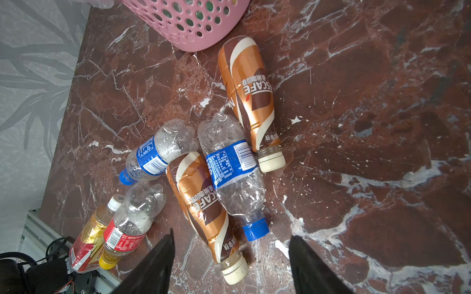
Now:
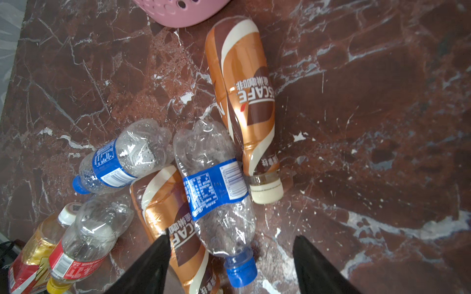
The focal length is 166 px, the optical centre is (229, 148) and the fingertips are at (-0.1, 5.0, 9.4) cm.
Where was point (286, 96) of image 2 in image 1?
[283, 90]
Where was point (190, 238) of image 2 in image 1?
[213, 203]
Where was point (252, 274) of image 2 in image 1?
[264, 230]
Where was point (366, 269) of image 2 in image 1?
[360, 219]
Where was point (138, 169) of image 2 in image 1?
[171, 156]
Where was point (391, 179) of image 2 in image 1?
[372, 143]
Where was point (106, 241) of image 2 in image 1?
[147, 217]
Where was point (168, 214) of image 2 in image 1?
[196, 185]
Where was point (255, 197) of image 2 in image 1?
[262, 166]
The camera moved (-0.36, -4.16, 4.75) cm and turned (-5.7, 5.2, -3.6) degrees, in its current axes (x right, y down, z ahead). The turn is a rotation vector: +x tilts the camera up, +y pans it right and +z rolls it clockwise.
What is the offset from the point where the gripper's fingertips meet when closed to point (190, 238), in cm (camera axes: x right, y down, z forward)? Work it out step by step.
Same point in image 1: (213, 203)
Lens distortion: small
Corrected for the turn = (213, 203) rotated by (5.7, -5.2, 3.6) degrees = (195, 184)
Shift in y = 184 - 238 = -54 px
Pixels from centre = 184 - 148 = 36 px
Depth = (focal length × move down - pixels from centre × move ahead) / shift = (166 × (-4.16) - 36 × 4.75) / (-54) = (-690.56 - 171) / (-54) = -861.56 / (-54) = 16.0 cm
Right of the camera ≈ -3.8 cm
Down from the camera ≈ 8.1 cm
Offset = (right, down, depth) - fingertips = (-3.8, 8.1, 16.0) - (-0.1, 5.0, 9.4) = (-3.7, 3.1, 6.6) cm
Between the fingers? no
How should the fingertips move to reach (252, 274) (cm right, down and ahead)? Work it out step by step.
Same point in image 1: (264, 230)
Lens distortion: small
Corrected for the turn = (264, 230) rotated by (5.7, -5.2, 3.6) degrees = (243, 211)
Shift in y = 211 - 274 = -63 px
Pixels from centre = 211 - 148 = 63 px
Depth = (focal length × move down - pixels from centre × move ahead) / shift = (166 × (-4.16) - 63 × 4.75) / (-63) = (-690.56 - 299.25) / (-63) = -989.81 / (-63) = 15.7 cm
Right of the camera ≈ 2.2 cm
Down from the camera ≈ 11.1 cm
Offset = (right, down, depth) - fingertips = (2.2, 11.1, 15.7) - (-0.1, 5.0, 9.4) = (2.3, 6.1, 6.3) cm
Between the fingers? no
